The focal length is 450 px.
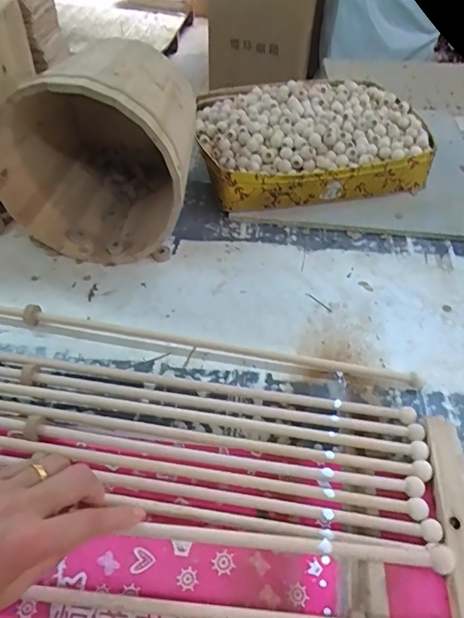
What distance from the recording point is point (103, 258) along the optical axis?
2.023ft

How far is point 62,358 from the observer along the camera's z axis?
512mm

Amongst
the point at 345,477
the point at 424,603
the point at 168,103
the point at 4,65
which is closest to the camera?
the point at 424,603

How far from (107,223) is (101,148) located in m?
0.163

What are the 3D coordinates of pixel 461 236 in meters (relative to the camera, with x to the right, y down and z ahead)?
(0.333, -0.105, 0.655)

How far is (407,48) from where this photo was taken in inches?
71.92

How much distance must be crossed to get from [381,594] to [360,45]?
81.31 inches

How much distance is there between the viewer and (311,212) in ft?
2.241

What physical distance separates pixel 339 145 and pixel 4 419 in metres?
0.568

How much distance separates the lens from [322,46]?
2.068 meters

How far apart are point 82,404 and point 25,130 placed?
0.380 meters

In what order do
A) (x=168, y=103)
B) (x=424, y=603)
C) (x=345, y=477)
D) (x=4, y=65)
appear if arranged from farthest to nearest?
(x=4, y=65)
(x=168, y=103)
(x=345, y=477)
(x=424, y=603)

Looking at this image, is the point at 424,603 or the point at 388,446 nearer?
the point at 424,603

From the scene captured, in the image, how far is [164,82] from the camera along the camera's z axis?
57.3 cm

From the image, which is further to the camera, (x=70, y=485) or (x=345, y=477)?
(x=345, y=477)

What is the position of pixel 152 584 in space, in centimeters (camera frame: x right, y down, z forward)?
(-6.5, 22.5, 36.9)

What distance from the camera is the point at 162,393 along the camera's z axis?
48.3 cm

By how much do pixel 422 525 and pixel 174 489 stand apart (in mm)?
221

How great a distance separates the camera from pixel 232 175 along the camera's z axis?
2.077 feet

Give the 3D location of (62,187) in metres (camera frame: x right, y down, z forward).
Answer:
(-0.240, -0.172, 0.640)

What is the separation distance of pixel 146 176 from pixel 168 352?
0.341 meters

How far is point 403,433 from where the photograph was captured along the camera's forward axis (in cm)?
45.2

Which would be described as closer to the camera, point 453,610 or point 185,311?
point 453,610
